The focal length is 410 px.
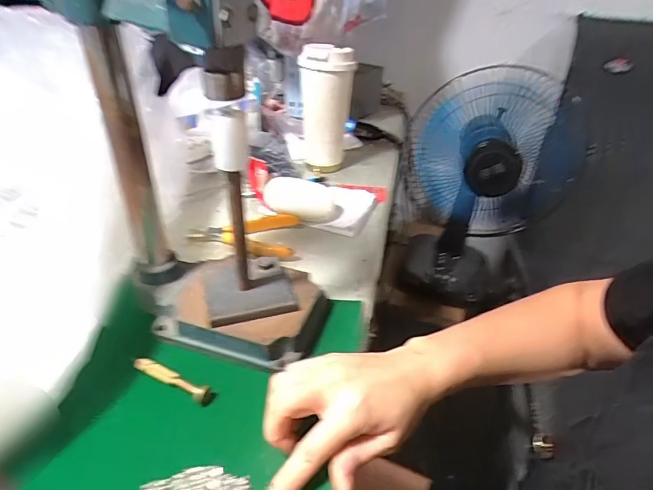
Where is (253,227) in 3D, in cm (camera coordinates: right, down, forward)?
(-9.7, -2.3, 54.6)

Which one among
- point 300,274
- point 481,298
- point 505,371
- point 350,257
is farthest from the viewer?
point 481,298

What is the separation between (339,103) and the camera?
655mm

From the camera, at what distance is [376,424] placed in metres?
0.28

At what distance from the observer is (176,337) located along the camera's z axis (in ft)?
1.24

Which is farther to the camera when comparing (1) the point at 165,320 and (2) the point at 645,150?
(2) the point at 645,150

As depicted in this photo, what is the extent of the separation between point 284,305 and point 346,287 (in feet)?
0.36

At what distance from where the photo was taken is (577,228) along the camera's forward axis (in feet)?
3.81

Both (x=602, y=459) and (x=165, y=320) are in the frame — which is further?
(x=165, y=320)

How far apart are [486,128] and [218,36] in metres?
0.71

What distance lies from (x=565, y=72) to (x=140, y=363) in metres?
1.18

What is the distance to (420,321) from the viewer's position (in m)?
0.94

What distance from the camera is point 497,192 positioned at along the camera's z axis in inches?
30.76

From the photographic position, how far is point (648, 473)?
0.19 m

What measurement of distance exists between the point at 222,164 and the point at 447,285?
0.73 m

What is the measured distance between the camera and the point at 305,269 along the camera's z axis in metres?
0.50

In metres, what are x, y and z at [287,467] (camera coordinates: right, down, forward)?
(-0.026, 0.148, 0.273)

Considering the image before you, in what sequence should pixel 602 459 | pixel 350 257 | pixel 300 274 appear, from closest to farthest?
pixel 602 459
pixel 300 274
pixel 350 257

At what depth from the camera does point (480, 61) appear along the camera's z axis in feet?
4.01

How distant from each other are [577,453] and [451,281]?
2.370 ft

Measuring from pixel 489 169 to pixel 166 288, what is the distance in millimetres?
599

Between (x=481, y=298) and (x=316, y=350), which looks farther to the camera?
(x=481, y=298)

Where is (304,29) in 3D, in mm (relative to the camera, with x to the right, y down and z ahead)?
(-38, -372, 707)
